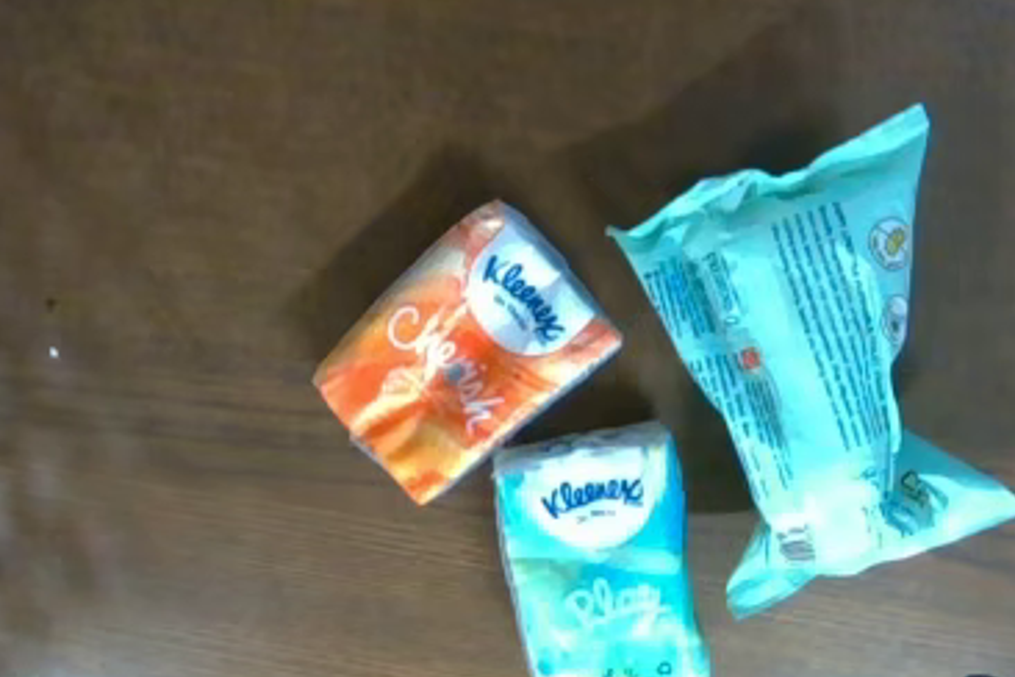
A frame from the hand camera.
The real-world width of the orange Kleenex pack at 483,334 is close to 5.3 cm.
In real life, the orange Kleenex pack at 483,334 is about 7.6 cm long.
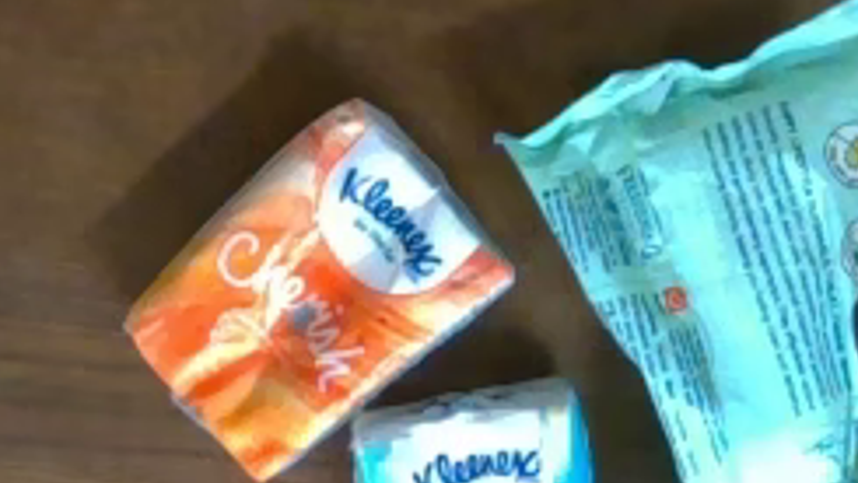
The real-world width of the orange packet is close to 5.3 cm.
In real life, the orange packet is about 7.7 cm long.
